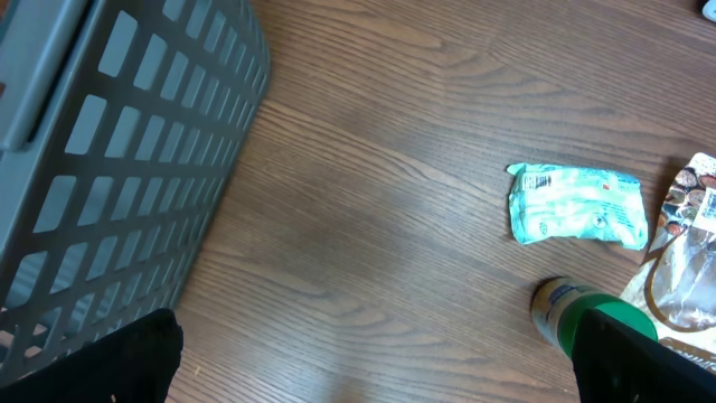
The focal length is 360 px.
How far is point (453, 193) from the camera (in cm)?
37.4
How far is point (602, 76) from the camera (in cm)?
36.0
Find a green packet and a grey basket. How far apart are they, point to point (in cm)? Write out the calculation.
Green packet: pixel (571, 200), depth ~ 33.8 cm
Grey basket: pixel (148, 82), depth ~ 17.6 cm
Difference in the image plane ~ 30.7 cm
Depth difference = 33.8 - 17.6 = 16.2 cm
Distance = sqrt(difference in the image plane**2 + depth difference**2) = sqrt(30.7**2 + 16.2**2) = 34.7 cm
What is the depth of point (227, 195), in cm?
39.2
